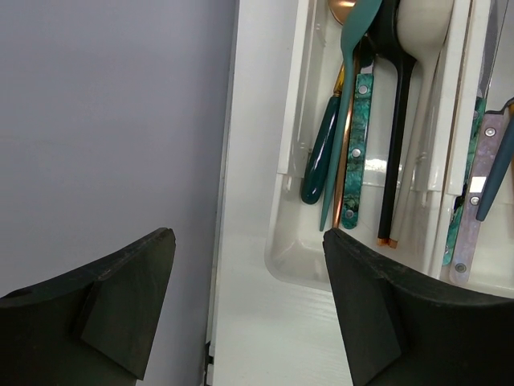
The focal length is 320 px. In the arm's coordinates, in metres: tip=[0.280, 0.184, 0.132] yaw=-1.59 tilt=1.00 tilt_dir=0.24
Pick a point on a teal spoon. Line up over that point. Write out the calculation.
Teal spoon: pixel (361, 16)
Where the gripper would land: (305, 225)
Gap right in the picture: about 0.051 m
Gap up in the picture: about 0.137 m
Picture right, in the arm's axes = (cos(yaw), sin(yaw)) = (cos(-1.59), sin(-1.59)) = (-0.019, -1.000)
Picture up, in the arm's axes = (-sin(yaw), cos(yaw)) = (1.000, -0.019)
Move = gap right * picture right + gap up * picture up = 0.051 * (-0.019, -1.000) + 0.137 * (1.000, -0.019) = (0.136, -0.054) m
Goal = tip + move = (0.280, 0.184) + (0.136, -0.054) = (0.416, 0.130) m
Length of the move = sqrt(0.136^2 + (-0.054)^2) = 0.146 m
Lined up before the move (within 0.02 m)? 0.146 >= 0.02, so no
